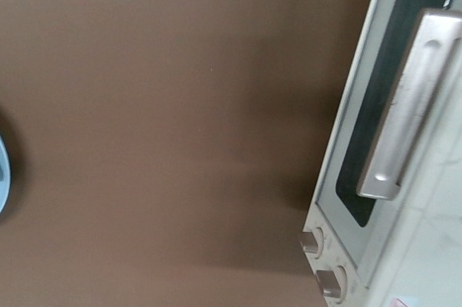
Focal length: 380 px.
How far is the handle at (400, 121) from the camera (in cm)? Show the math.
Real span: about 13.3 cm
Edge pixels: (370, 197), (446, 10)
Span in pixels = sqrt((446 - 370)^2 + (197 - 10)^2) = 202 px
Depth = focal length * real span / span in pixels = 380 * 13.3 / 202 = 25.0 cm
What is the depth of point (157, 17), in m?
0.41
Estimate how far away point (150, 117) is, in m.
0.46
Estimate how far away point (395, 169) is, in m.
0.28
